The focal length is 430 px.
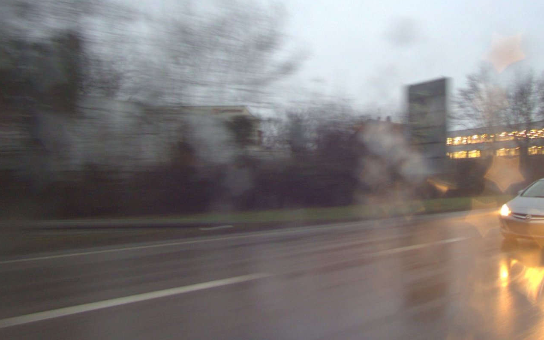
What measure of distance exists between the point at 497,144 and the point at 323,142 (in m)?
19.8

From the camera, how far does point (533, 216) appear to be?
856 cm

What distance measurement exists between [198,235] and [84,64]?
800cm

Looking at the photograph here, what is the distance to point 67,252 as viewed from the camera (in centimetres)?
821

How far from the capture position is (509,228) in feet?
29.4

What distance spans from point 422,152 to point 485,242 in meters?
11.5

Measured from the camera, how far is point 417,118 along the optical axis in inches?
785

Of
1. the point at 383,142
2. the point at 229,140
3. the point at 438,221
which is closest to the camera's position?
the point at 438,221

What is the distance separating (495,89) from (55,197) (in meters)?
36.1

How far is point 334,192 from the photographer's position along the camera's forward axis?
18.3 metres

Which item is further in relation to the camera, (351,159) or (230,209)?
(351,159)

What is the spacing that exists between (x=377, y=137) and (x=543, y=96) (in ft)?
61.6

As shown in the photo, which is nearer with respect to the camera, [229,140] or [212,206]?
[212,206]

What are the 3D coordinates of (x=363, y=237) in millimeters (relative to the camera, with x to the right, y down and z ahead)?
(2101, 1484, 9612)

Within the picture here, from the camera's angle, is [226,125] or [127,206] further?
[226,125]

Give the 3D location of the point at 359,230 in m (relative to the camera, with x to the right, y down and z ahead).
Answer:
(2.24, 1.49, 10.75)

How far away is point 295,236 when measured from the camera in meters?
9.91

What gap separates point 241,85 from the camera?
15.9 meters

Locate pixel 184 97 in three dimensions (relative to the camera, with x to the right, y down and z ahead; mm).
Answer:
(-3197, -2578, 16080)

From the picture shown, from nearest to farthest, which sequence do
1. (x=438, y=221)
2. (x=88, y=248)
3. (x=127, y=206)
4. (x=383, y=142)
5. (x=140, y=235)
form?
(x=88, y=248) < (x=140, y=235) < (x=438, y=221) < (x=127, y=206) < (x=383, y=142)

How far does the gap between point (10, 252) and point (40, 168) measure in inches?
245

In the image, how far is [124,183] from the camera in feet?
43.2

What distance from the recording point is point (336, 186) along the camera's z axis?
732 inches
